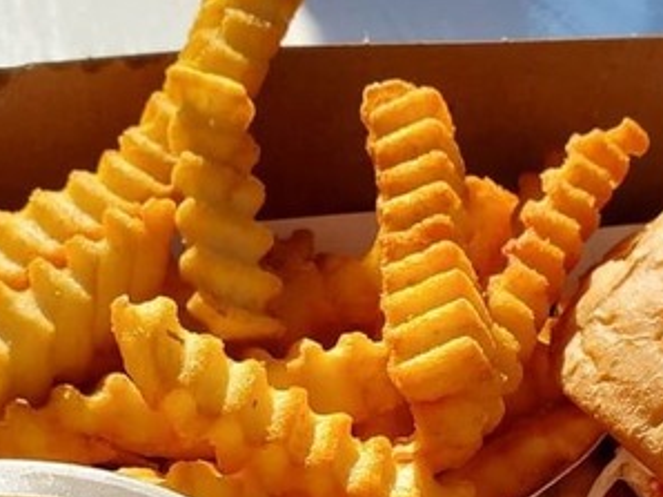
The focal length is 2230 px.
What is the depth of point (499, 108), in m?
0.471
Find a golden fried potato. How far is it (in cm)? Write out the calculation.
Location: (432, 275)
Opposite edges: (397, 83), (459, 462)
Span in pixels = sqrt((459 - 397)**2 + (462 - 83)**2) = 384 px
Real span ~ 6.7 cm
Depth = focal length * real span / span in pixels = 2230 * 6.7 / 384 = 38.9 cm
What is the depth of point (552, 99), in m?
0.470
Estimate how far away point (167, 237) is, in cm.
40.4
